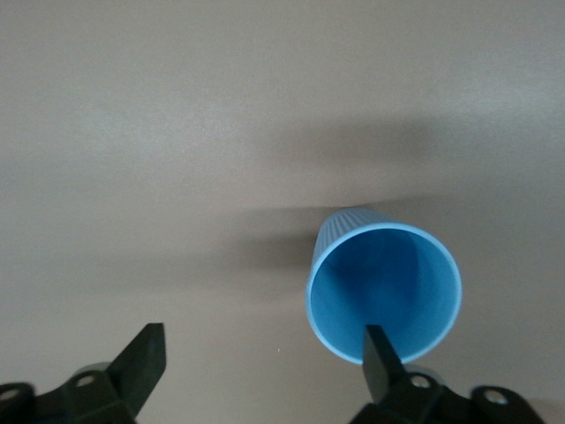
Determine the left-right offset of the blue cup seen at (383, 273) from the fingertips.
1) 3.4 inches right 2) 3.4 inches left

1) 3.4 inches right

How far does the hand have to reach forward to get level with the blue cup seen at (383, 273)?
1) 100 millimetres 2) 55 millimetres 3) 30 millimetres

1) 100 millimetres

